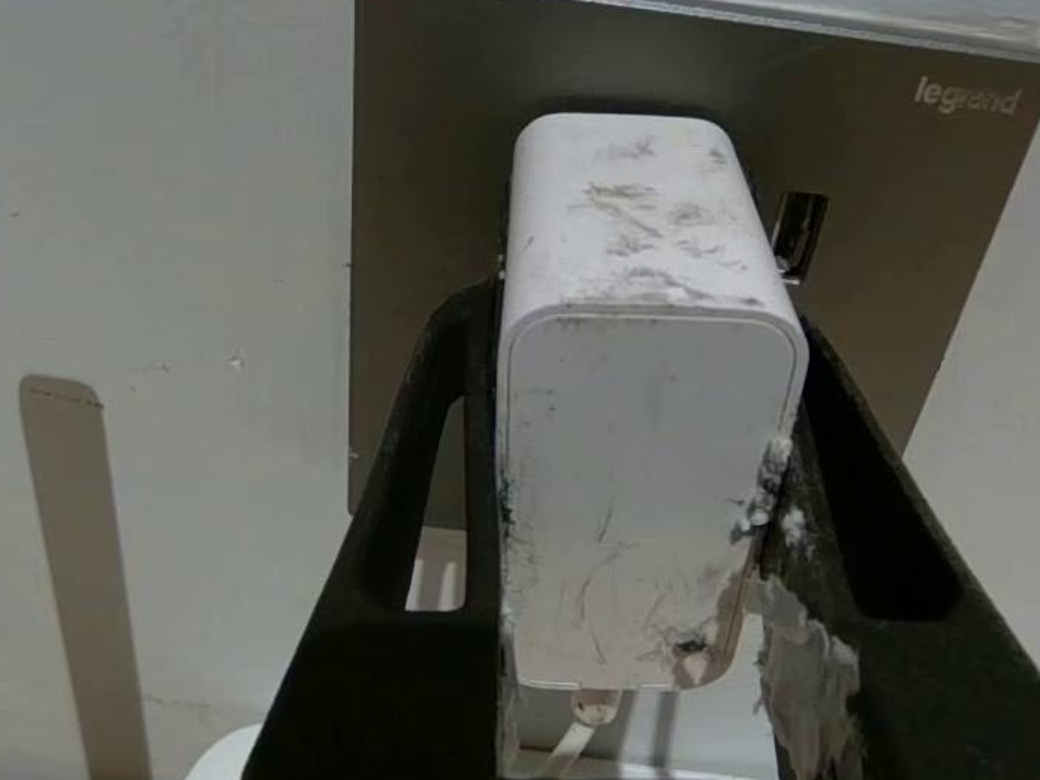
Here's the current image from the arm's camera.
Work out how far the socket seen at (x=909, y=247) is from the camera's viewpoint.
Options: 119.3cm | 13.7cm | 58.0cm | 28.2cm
13.7cm

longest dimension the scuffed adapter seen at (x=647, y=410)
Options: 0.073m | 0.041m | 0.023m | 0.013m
0.073m

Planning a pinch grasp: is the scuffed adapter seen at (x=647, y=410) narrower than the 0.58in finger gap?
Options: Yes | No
No

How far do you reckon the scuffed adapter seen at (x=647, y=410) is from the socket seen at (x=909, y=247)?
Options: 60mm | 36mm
60mm

